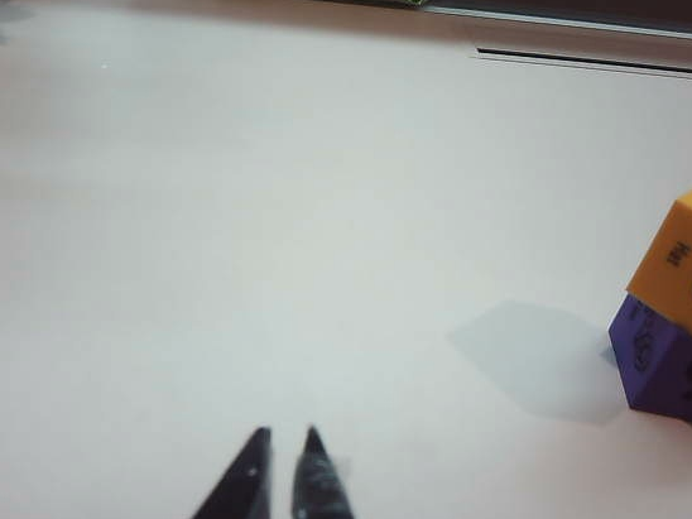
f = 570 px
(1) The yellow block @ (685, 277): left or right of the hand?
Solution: right
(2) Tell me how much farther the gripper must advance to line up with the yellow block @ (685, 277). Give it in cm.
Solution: 13.0 cm
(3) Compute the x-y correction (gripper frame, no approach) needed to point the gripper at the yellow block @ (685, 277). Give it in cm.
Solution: 14.6 cm right, then 5.4 cm down
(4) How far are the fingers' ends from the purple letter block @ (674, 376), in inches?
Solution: 8.6 in
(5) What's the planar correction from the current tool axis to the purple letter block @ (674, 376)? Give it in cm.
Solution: 15.1 cm right, then 10.1 cm down
